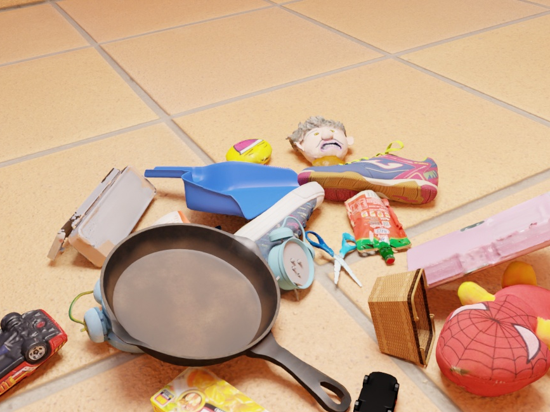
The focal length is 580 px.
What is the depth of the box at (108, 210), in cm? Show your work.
Opposite edges: (133, 168), (52, 261)
Real size across the view ~ 21.0 cm
Apparent size = sqrt((133 - 52)**2 + (261 - 168)**2) = 123 px
Distance = focal length * real size / apparent size = 580 * 21.0 / 123 = 99.0 cm
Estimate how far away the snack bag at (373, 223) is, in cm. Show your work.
Opposite edges: (354, 195), (392, 263)
Real size across the view ~ 12.6 cm
Apparent size = sqrt((392 - 354)**2 + (263 - 195)**2) = 78 px
Distance = focal length * real size / apparent size = 580 * 12.6 / 78 = 93.7 cm
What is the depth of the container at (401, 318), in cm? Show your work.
Opposite edges: (400, 272), (421, 366)
Real size across the view ~ 12.0 cm
Apparent size = sqrt((421 - 400)**2 + (366 - 272)**2) = 96 px
Distance = focal length * real size / apparent size = 580 * 12.0 / 96 = 72.5 cm
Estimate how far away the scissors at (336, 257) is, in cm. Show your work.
Opposite edges: (305, 239), (354, 239)
Real size across the view ~ 7.5 cm
Apparent size = 354 - 305 = 49 px
Distance = focal length * real size / apparent size = 580 * 7.5 / 49 = 88.8 cm
